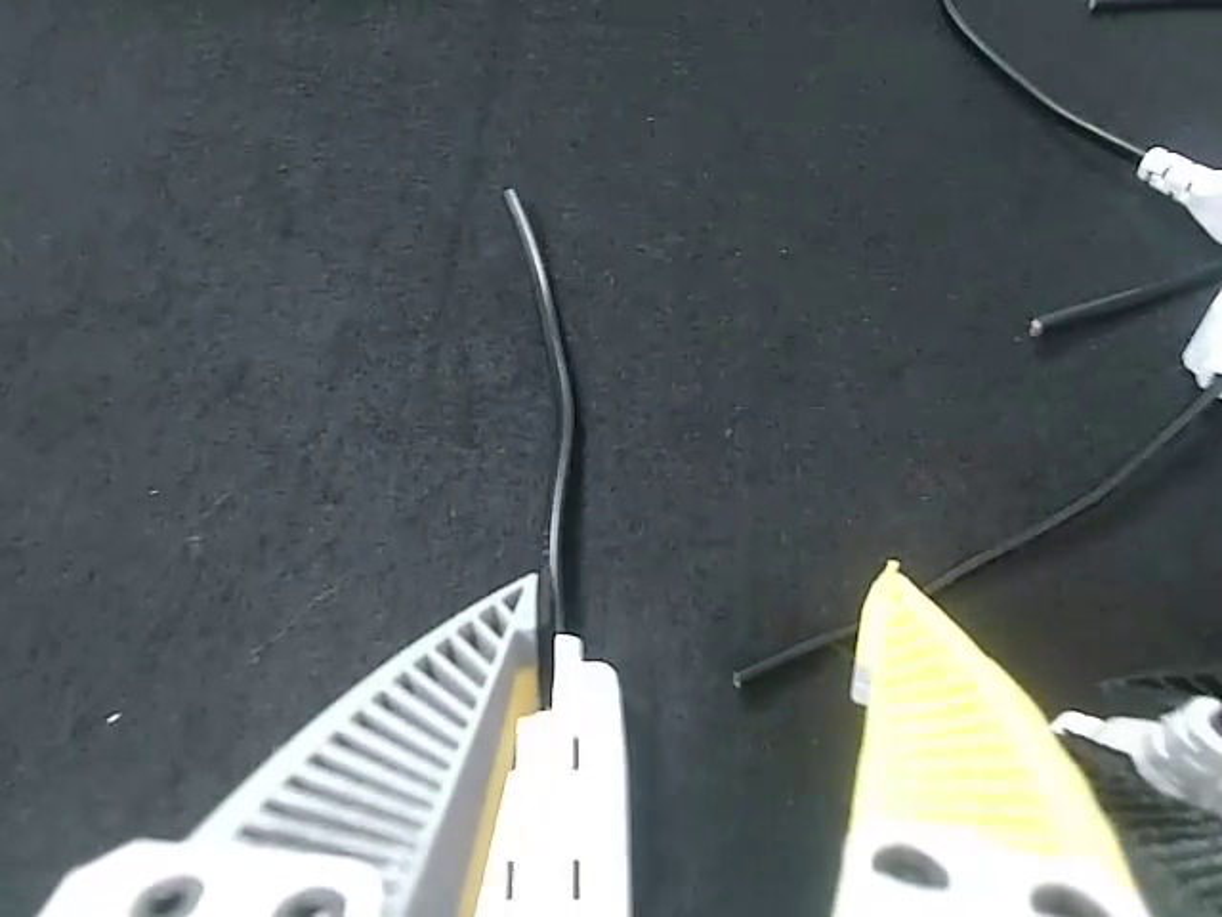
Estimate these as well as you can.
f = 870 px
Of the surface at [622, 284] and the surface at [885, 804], the surface at [885, 804] is higher.
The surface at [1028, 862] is 10.9 cm above the table.
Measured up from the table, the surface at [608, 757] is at 2.0 cm.
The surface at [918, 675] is 9.3 cm above the table.
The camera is 18.9 cm above the table.
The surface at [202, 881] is 11.2 cm above the table.
